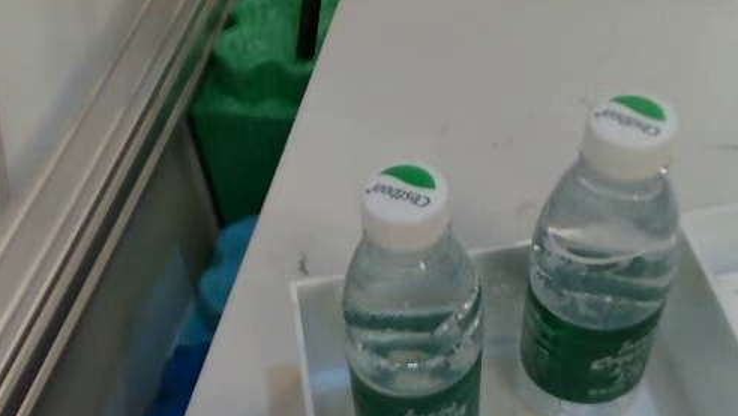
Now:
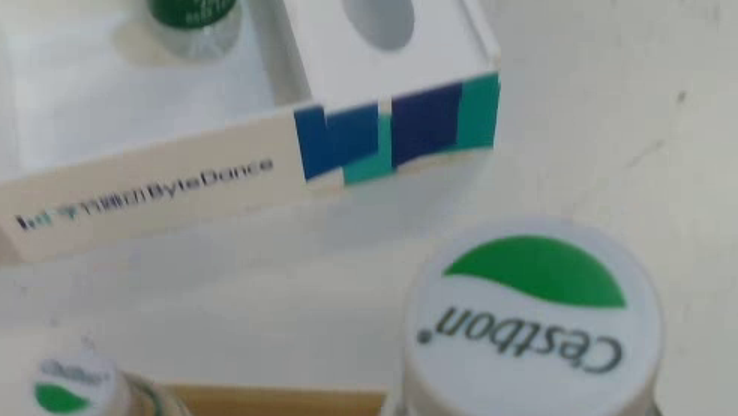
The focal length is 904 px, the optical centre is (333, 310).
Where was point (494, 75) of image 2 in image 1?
out of view
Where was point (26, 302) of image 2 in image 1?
out of view
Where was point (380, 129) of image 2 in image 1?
out of view
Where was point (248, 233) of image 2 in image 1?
out of view
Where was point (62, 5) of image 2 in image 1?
hidden
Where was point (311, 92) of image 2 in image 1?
out of view
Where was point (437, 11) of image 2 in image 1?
out of view
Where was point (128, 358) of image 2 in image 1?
out of view
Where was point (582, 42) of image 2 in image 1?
out of view
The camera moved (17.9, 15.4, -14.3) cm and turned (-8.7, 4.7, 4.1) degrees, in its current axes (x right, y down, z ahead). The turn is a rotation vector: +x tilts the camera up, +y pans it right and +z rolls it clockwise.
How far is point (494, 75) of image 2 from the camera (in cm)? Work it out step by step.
Same point in image 1: out of view, so can't triangulate
Depth ≈ 51.2 cm
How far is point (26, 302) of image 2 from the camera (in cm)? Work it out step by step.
Same point in image 1: out of view, so can't triangulate
Depth ≈ 54.5 cm
